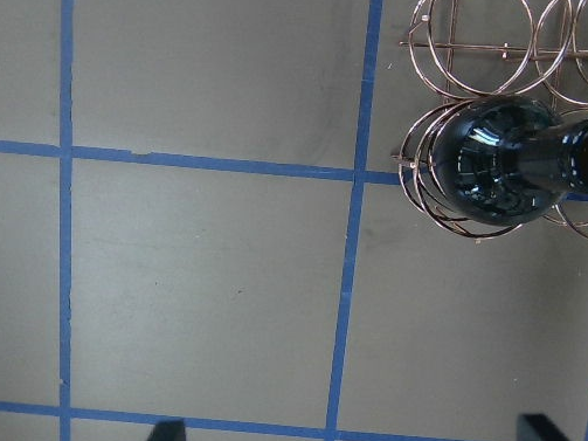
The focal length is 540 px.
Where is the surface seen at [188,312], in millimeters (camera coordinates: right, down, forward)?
(-93, 82, 479)

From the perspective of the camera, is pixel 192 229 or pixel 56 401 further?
pixel 56 401

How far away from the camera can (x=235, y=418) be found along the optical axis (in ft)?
1.63

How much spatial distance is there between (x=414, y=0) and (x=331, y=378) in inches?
12.87

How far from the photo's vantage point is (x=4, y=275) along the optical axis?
48.0 centimetres

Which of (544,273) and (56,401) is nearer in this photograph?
(544,273)

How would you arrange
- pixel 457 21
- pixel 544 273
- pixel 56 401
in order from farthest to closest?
pixel 56 401 > pixel 544 273 > pixel 457 21

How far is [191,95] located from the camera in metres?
0.44

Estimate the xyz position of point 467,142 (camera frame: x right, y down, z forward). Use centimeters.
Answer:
(9.0, -4.1, 27.7)

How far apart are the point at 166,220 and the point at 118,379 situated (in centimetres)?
15.6

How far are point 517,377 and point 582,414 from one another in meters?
0.07

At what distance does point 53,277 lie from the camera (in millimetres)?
478

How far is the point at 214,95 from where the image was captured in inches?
17.43

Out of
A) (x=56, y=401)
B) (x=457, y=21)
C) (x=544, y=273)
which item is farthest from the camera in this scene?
(x=56, y=401)

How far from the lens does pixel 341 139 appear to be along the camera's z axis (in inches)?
17.52

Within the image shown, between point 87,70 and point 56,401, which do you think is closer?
point 87,70

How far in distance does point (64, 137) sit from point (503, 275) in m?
0.39

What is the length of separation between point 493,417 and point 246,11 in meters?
0.41

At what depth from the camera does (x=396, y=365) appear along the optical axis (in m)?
0.48

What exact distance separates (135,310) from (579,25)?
0.44 m

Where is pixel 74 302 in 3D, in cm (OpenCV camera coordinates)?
(-19.3, 7.2, 48.2)

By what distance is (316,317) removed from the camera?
47.5cm

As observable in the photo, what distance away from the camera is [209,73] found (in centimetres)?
44.0
